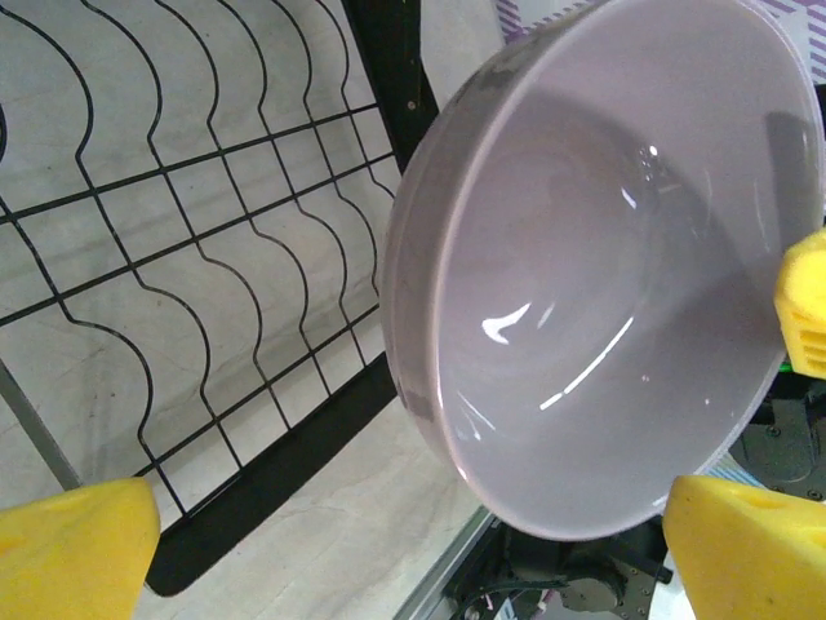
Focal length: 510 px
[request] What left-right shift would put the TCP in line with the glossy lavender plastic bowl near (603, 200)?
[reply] 7.1 centimetres to the right.
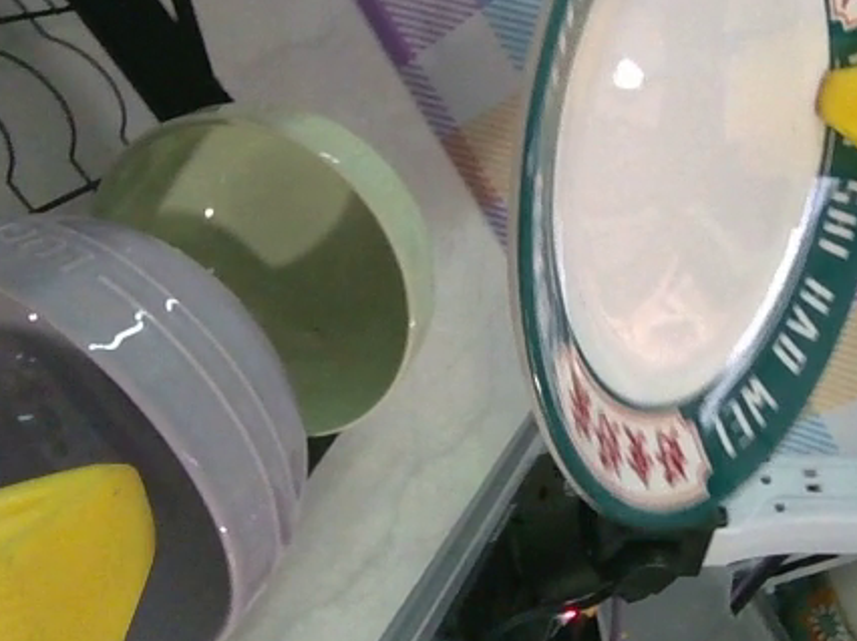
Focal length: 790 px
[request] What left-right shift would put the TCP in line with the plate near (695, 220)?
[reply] 4.7 centimetres to the right.
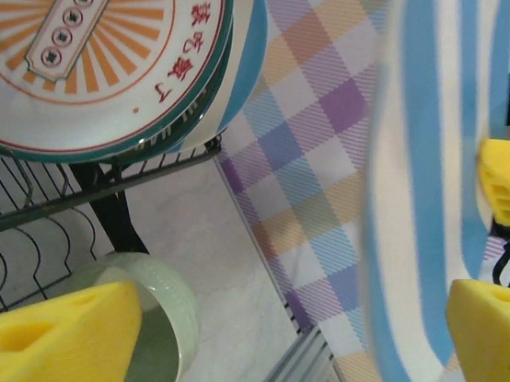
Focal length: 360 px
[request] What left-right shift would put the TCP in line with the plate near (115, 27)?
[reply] 10.9 centimetres to the left.
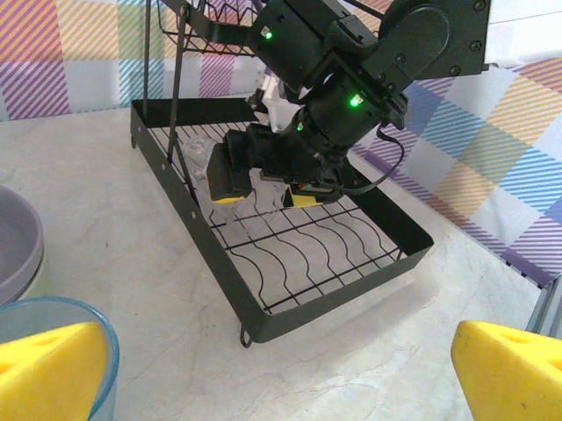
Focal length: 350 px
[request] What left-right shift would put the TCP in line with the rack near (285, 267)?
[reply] 1.3 centimetres to the right.
